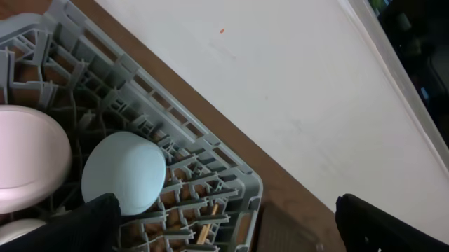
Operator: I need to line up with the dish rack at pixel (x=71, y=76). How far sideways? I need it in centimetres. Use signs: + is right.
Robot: -23.5
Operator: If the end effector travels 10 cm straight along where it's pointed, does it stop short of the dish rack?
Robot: Yep.
